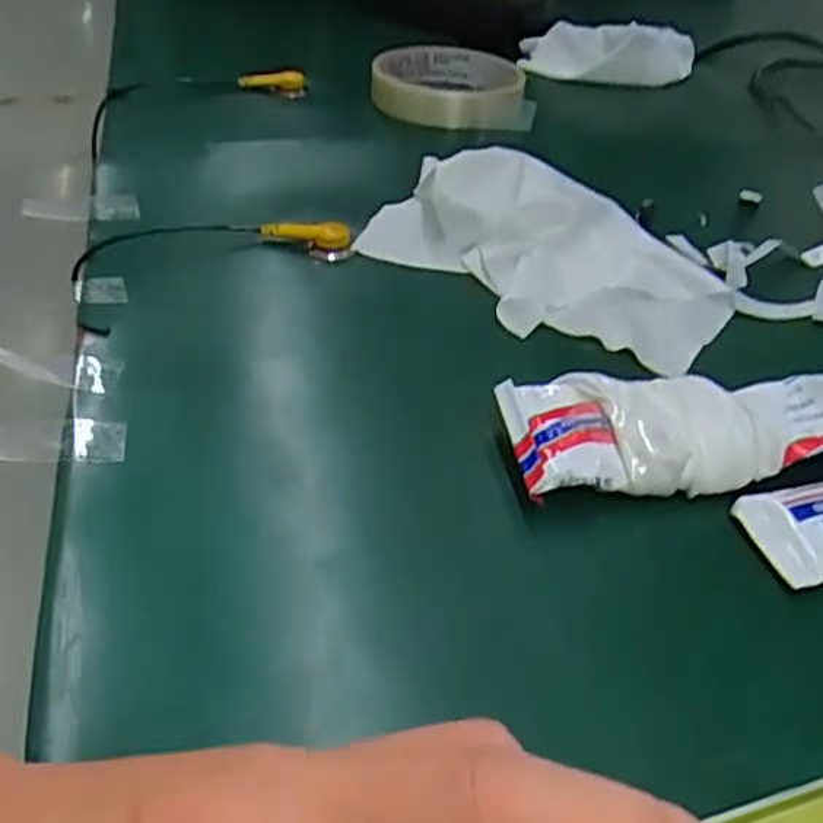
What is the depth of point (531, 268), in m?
0.368
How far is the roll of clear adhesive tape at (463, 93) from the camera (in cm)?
54.6
